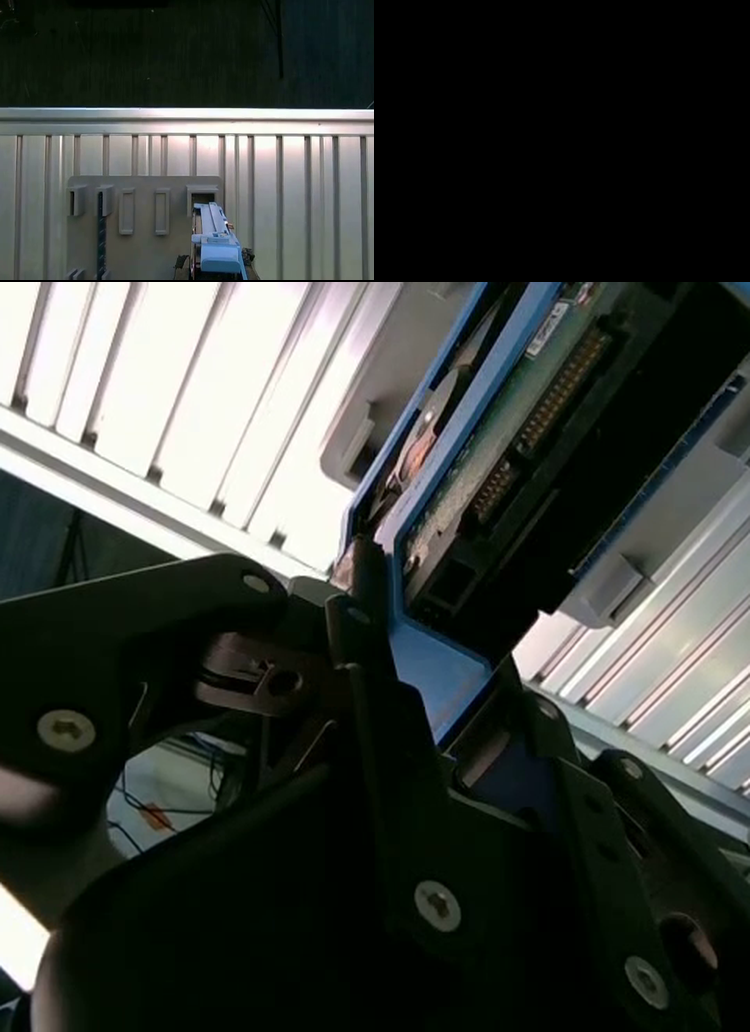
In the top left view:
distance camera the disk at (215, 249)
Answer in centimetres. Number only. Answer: 12.6
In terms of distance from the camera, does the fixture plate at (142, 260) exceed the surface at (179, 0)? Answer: No
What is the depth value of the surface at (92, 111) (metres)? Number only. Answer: 0.382
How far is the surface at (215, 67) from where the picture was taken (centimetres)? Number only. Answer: 121.5
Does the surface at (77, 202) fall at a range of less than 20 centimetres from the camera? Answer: No
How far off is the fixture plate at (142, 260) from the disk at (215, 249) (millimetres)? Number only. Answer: 265
